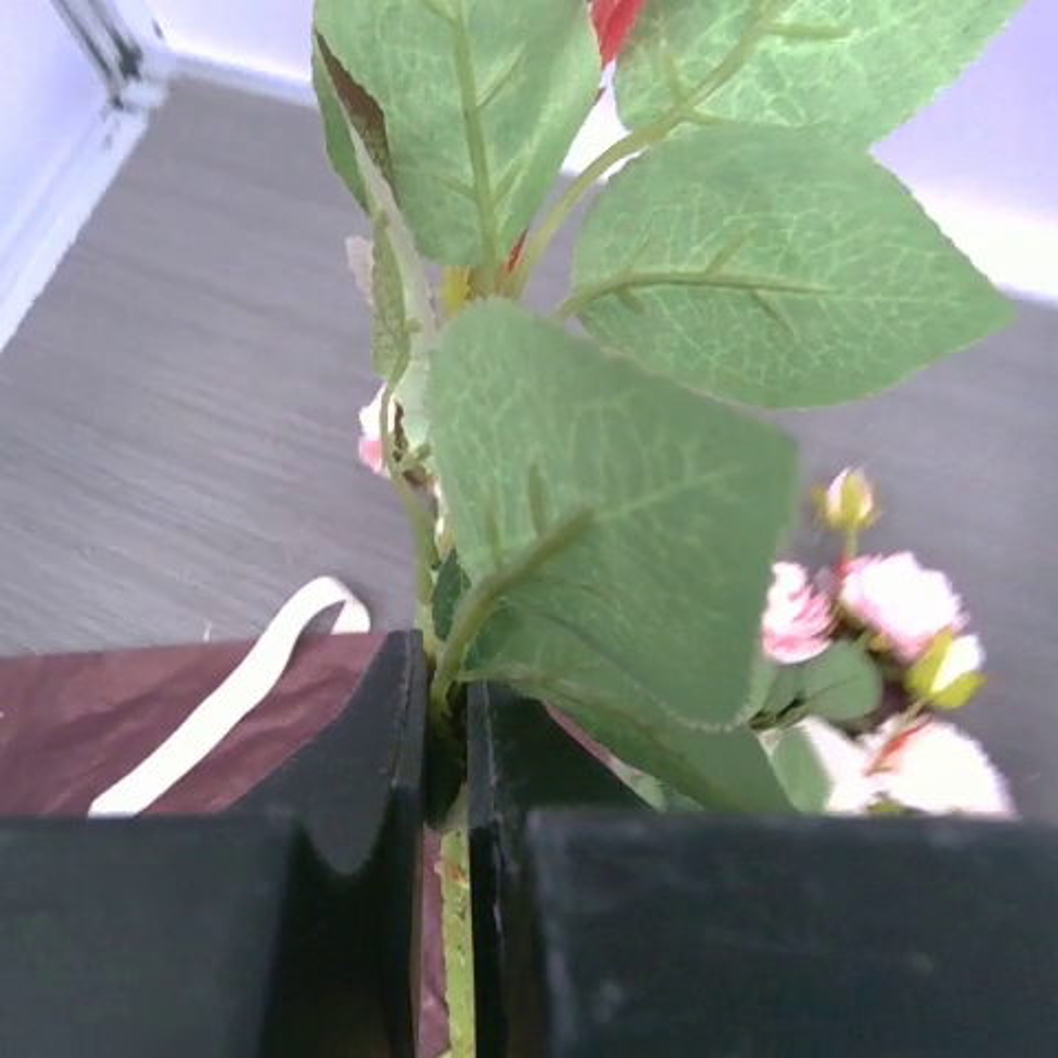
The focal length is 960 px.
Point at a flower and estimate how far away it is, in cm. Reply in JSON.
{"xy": [893, 594], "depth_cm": 44.6}
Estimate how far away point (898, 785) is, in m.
0.412
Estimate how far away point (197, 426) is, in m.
0.607
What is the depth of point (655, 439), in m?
0.078
